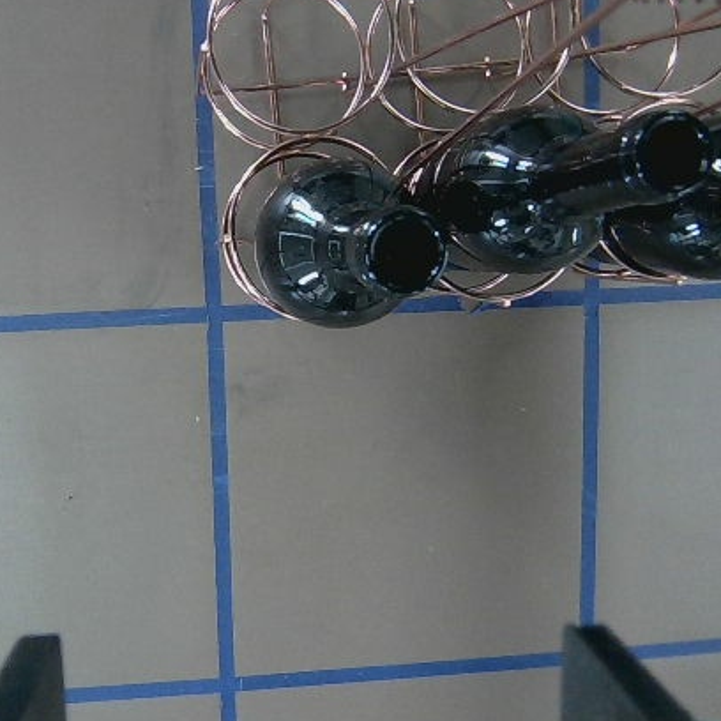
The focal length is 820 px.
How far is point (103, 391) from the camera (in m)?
0.50
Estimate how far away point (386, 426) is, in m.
0.51
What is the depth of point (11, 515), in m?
0.50
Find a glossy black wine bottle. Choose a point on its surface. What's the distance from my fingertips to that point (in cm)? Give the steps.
Where the fingertips would meet: at (308, 646), depth ≈ 16.0 cm
Glossy black wine bottle: at (345, 246), depth ≈ 28.1 cm
Ahead = object depth − fingertip depth = 28.1 − 16.0 = 12.1 cm
Right of the fingertips ≈ 2.1 cm
Down from the fingertips ≈ -9.2 cm
Distance = √(ahead² + right² + down²) = √(12.1² + 2.1² + (-9.2)²) = 15.3 cm
